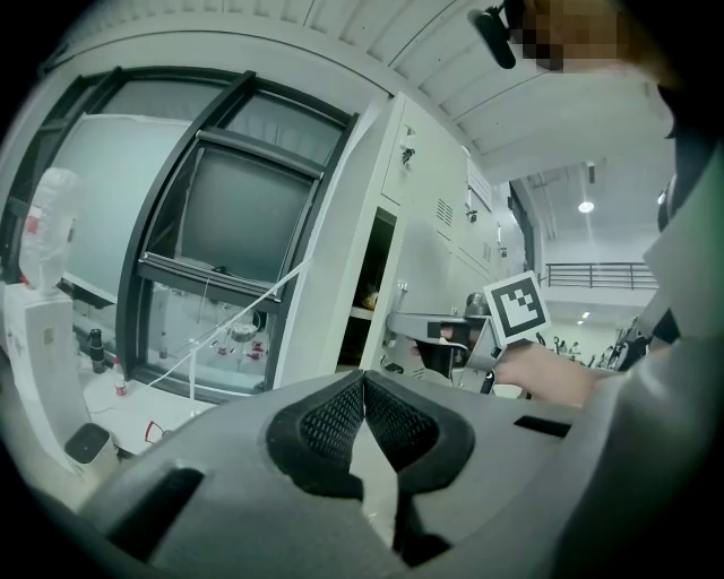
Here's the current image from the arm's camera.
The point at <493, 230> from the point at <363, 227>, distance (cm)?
Best guess: 65.2 centimeters.
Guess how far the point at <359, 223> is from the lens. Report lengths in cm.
31.2 centimeters.
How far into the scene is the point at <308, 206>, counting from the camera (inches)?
37.6 inches, roughly.
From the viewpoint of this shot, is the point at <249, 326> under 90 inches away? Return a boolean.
True
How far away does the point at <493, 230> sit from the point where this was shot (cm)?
Somewhere near 61.3 centimeters.
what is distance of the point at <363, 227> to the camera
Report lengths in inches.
That's 12.5 inches.
